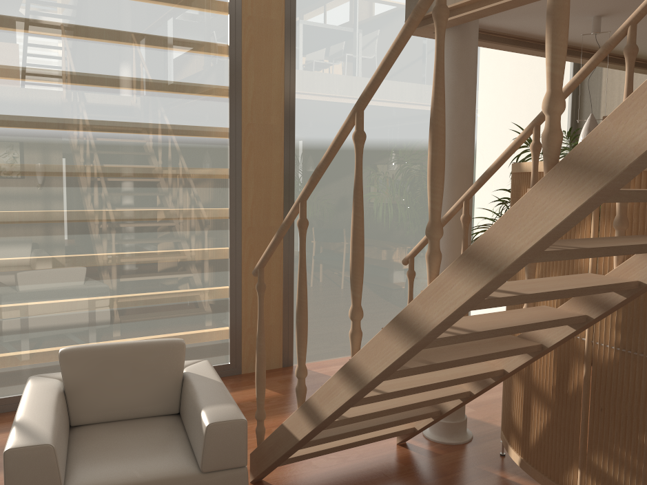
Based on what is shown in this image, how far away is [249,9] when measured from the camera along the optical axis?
4.59 metres

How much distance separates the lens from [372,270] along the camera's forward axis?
5.41 m

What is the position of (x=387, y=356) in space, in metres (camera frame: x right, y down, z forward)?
(0.21, 0.38, 2.05)

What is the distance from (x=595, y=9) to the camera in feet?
10.8

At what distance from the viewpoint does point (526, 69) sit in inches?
242

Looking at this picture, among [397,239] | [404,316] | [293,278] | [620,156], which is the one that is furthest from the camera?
[397,239]

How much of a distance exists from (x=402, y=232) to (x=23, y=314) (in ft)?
10.3

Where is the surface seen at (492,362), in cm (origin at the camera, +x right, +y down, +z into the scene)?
(80, 57, 290)

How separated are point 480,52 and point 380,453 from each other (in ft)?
13.1

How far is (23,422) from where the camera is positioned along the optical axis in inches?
94.8

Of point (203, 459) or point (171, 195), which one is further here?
point (171, 195)

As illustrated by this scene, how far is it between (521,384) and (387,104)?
9.73 feet

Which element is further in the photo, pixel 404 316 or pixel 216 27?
pixel 216 27

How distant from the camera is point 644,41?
4.01 meters

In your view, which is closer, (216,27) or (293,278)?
(216,27)

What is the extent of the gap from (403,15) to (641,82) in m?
2.53

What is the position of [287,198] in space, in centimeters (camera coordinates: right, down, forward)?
(-29, -35, 490)

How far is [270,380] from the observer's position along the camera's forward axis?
4693 millimetres

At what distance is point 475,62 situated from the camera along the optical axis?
11.3 ft

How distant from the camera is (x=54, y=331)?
4.11 meters

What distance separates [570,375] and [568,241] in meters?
1.06

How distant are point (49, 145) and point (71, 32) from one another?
0.75 m

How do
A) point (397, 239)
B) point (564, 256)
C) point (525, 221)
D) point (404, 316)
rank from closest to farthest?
point (525, 221)
point (564, 256)
point (404, 316)
point (397, 239)
